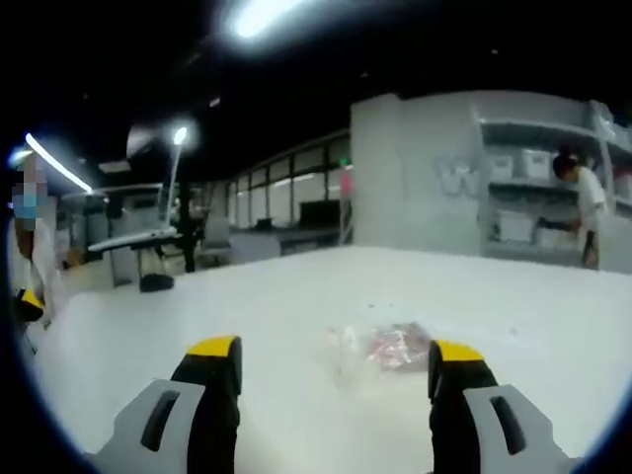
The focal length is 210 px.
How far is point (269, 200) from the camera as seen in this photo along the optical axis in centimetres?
494.0

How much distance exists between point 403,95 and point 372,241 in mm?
2513

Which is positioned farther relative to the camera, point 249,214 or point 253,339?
point 249,214

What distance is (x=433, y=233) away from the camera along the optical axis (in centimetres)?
267.1

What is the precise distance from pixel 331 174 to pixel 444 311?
12.979 ft

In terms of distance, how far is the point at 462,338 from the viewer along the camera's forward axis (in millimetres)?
208

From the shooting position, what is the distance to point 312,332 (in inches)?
10.22

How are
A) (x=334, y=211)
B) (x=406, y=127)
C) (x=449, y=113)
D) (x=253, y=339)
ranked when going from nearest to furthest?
1. (x=253, y=339)
2. (x=449, y=113)
3. (x=406, y=127)
4. (x=334, y=211)

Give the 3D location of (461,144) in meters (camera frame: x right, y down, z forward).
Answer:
(1.868, -1.415, 2.246)

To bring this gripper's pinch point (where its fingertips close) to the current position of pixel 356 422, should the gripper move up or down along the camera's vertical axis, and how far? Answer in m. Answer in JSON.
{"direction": "down", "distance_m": 0.080}

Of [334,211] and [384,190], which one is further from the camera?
[334,211]

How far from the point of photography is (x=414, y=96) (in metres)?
2.465

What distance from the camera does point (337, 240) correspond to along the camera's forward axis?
10.232 feet

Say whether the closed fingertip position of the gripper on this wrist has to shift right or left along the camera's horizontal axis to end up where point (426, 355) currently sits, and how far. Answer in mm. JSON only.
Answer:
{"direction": "right", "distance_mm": 88}

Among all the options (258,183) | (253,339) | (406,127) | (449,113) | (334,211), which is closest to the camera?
(253,339)

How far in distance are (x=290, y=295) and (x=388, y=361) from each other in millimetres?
245

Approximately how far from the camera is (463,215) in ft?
7.786

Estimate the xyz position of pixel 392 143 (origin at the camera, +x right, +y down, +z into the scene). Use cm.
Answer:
(100.0, -159.6, 289.5)

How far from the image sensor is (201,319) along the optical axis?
0.271m

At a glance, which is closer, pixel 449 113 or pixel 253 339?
pixel 253 339

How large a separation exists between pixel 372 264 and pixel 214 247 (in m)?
3.047

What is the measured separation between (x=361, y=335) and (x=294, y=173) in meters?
4.637

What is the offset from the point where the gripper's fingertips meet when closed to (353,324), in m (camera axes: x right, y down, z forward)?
(0.023, 0.058, 0.152)

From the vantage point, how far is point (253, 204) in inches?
204.76

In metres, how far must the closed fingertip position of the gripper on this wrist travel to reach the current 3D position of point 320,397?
0.081

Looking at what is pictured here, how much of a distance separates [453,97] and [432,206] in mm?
1805

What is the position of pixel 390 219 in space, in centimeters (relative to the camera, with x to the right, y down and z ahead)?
(94.3, -38.8, 307.9)
